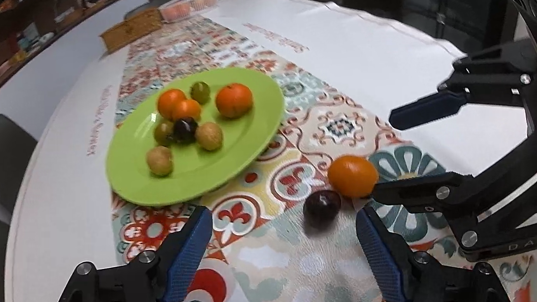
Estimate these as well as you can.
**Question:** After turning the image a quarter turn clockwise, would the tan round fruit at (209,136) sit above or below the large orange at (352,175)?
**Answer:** above

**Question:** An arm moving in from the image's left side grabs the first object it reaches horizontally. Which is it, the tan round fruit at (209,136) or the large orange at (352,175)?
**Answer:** the tan round fruit

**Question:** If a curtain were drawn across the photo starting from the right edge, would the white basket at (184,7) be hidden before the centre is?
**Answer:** no

